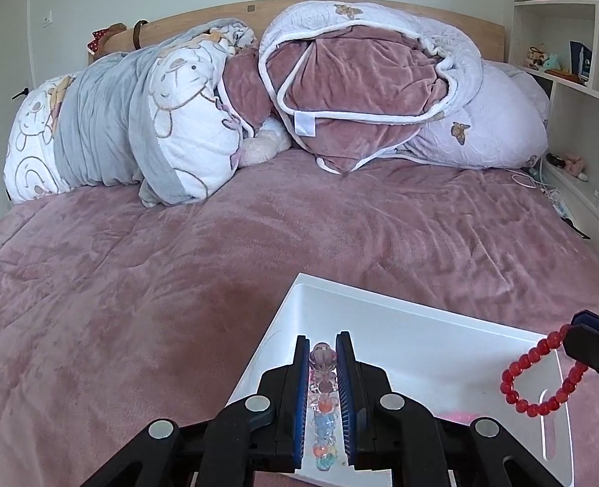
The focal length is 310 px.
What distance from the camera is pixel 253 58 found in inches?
27.87

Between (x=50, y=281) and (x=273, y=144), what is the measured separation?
1.976ft

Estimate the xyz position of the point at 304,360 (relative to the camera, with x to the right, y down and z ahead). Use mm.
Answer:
(2, 40, 101)

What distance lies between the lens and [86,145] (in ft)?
2.295

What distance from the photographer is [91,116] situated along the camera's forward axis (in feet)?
2.168

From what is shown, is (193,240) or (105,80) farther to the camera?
(105,80)

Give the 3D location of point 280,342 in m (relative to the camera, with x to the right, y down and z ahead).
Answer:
(-0.018, 0.090, 0.273)

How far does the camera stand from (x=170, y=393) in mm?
263

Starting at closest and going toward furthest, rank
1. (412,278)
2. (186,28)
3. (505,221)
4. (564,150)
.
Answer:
(412,278) < (505,221) < (564,150) < (186,28)

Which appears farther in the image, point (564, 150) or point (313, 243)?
point (564, 150)

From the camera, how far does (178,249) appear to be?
1.511 feet

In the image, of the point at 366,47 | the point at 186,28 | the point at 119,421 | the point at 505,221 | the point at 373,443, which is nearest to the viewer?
the point at 373,443

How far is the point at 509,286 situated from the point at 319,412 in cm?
47.0

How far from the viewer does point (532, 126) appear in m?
0.662

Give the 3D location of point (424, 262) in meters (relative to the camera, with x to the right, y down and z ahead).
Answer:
(0.210, 0.030, 0.492)

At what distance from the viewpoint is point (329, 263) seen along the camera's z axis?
47.1 centimetres

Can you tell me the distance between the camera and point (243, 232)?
19.04 inches

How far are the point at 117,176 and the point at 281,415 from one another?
34.87 inches

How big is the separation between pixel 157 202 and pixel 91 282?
0.925 feet

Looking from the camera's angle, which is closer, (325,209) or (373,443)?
(373,443)

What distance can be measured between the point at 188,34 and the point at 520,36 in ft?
4.005

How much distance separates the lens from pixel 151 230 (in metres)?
0.551

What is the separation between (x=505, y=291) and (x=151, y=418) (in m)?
0.523
